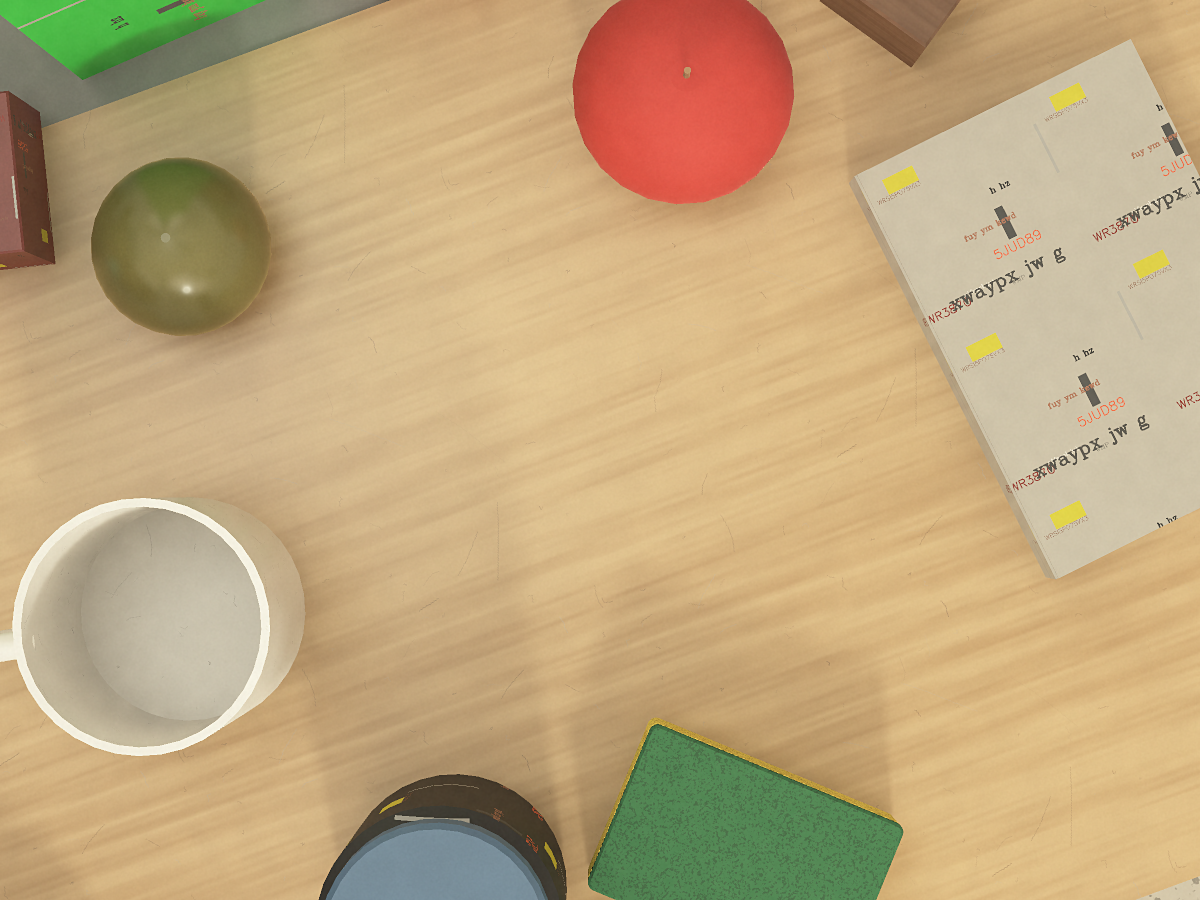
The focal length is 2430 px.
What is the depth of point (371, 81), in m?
0.944
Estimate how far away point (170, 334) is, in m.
0.907
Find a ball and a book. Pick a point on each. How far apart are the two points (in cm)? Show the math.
Ball: pixel (181, 246), depth ≈ 87.7 cm
Book: pixel (1061, 299), depth ≈ 92.1 cm
Difference in the image plane ≈ 32.7 cm
Depth difference = 92.1 − 87.7 = 4.4 cm
Total distance = √(difference in the image plane² + depth difference²) = √(32.7² + 4.4²) = 33.0 cm
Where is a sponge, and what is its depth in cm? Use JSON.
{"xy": [734, 829], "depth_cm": 90.7}
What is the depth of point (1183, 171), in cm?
92.2
